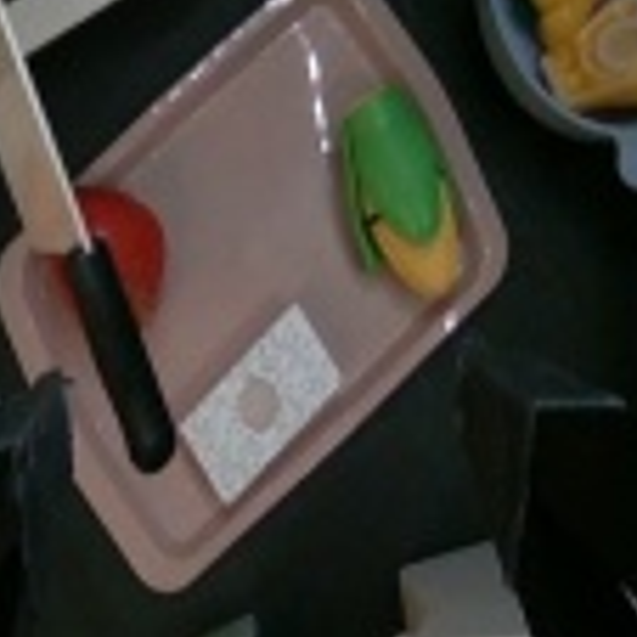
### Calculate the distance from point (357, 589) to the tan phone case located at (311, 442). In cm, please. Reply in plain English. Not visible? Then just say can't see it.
can't see it

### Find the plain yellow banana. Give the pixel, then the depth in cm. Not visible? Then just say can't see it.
can't see it

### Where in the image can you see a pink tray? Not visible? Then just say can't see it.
(284, 115)

